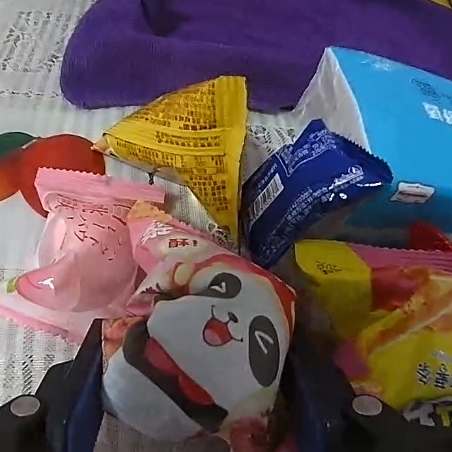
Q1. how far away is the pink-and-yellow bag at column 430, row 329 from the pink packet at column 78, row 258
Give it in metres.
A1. roughly 0.112 m

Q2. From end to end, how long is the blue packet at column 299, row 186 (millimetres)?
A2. It measures roughly 57 mm.

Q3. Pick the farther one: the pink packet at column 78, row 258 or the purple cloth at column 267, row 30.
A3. That would be the purple cloth.

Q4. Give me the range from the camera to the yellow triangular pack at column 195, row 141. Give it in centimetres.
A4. Approximately 13.8 cm.

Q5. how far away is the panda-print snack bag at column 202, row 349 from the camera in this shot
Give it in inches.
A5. That's 3.3 in.

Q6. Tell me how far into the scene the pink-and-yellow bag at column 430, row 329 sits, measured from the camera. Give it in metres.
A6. Somewhere near 0.094 m.

